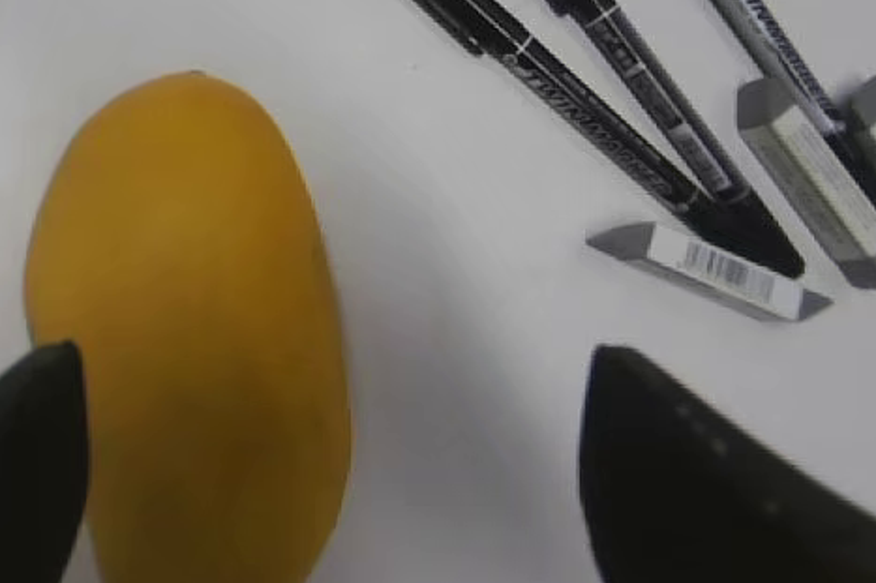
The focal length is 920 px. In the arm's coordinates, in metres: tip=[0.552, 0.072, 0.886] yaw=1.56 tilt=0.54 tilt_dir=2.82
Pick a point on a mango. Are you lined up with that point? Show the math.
Mango: at (190, 349)
Spot straight below the gripper: (267, 387)
Error right in the image ≈ -0.015 m
Error up in the image ≈ 0.008 m
Image right, in the arm's axes = (cos(yaw), sin(yaw)) = (cos(1.56), sin(1.56)) = (0.011, 1.000)
Image up, in the arm's axes = (-sin(yaw), cos(yaw)) = (-1.000, 0.011)
Move = error right · image right + error up · image up = -0.015 · (0.011, 1.000) + 0.008 · (-1.000, 0.011) = (-0.008, -0.015) m
New position = tip + move = (0.552, 0.072) + (-0.008, -0.015) = (0.544, 0.057) m
Length of the move = √((-0.008)² + (-0.015)²) = 0.017 m
Lined up (within 0.02 m)? 0.017 < 0.02, so yes
